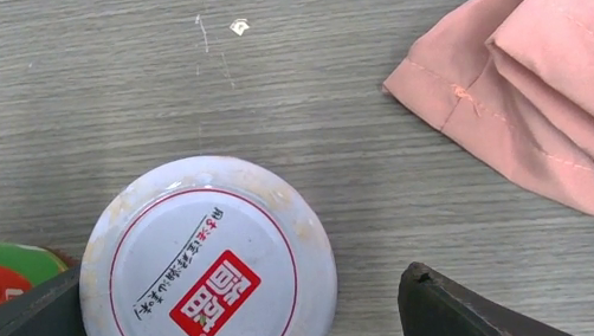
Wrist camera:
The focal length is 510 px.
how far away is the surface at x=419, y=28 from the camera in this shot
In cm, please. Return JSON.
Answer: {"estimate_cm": 22.6}
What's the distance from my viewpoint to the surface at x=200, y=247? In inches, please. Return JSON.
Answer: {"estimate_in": 4.6}
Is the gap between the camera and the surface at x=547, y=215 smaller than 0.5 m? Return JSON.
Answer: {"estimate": true}
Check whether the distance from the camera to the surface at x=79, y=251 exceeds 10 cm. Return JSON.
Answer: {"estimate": true}
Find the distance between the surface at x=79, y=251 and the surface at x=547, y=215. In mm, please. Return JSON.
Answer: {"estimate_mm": 193}
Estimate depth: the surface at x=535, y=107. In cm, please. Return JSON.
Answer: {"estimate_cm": 19.1}
